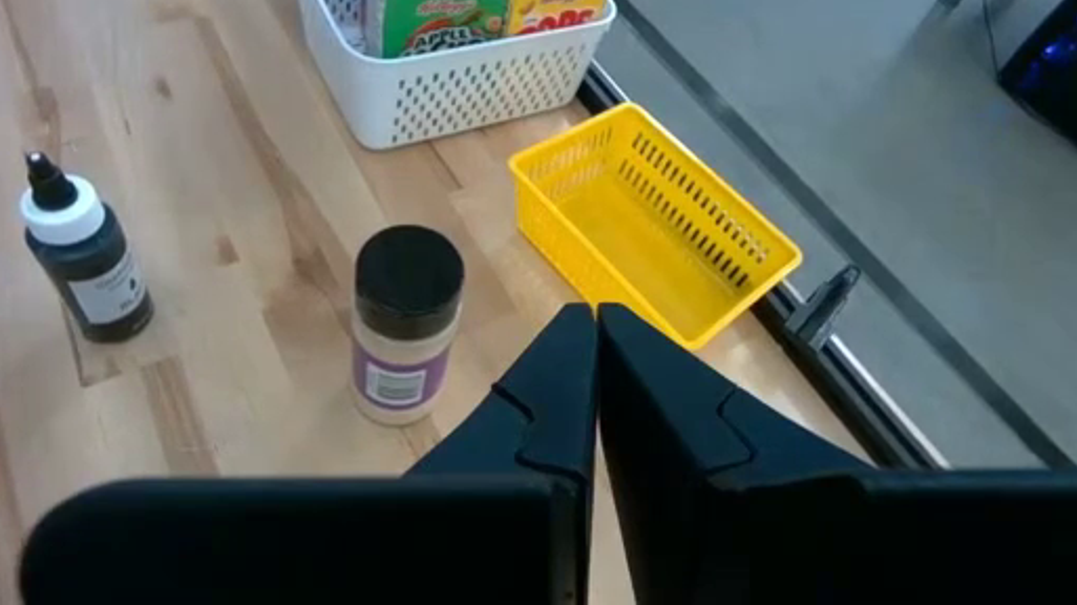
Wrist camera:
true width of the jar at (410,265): 0.04 meters
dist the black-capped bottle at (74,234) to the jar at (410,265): 0.14 meters
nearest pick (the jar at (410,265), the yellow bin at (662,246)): the jar
